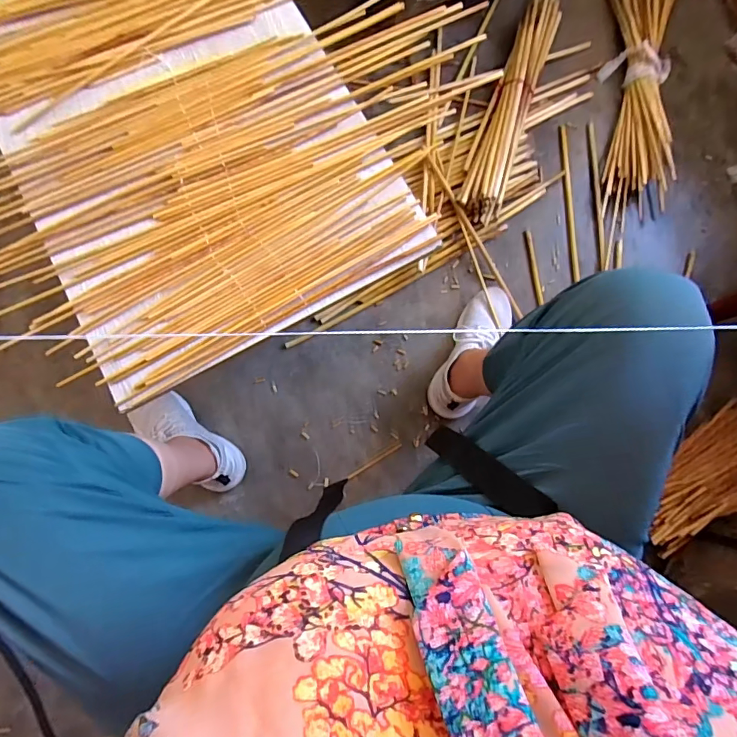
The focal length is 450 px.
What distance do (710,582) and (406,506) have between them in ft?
2.170

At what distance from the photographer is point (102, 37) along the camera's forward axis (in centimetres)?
61.4

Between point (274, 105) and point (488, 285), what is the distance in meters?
0.504

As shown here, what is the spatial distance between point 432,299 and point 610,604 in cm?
74.3

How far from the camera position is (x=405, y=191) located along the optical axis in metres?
0.590

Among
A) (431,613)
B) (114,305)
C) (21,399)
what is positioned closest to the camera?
(431,613)

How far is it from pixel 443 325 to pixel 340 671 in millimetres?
761

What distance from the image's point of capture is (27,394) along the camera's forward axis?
85.3 cm

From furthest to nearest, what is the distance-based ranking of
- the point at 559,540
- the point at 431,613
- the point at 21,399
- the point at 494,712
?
the point at 21,399 → the point at 559,540 → the point at 431,613 → the point at 494,712

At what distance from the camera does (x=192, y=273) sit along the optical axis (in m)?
0.567

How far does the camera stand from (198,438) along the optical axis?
2.428 feet

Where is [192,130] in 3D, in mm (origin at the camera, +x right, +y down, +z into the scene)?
(-237, -318, 593)

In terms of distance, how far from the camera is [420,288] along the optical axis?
0.908 metres

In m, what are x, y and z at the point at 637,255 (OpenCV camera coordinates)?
(0.580, -0.245, 0.985)

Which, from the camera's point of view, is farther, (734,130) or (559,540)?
(734,130)

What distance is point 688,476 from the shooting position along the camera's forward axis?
825 millimetres

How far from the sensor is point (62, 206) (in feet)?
1.921

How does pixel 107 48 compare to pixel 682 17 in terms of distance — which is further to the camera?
pixel 682 17

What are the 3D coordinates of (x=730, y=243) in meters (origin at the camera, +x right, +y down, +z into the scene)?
(0.810, -0.281, 1.029)

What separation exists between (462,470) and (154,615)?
302 millimetres

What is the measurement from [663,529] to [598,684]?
763mm

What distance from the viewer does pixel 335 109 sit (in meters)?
0.613
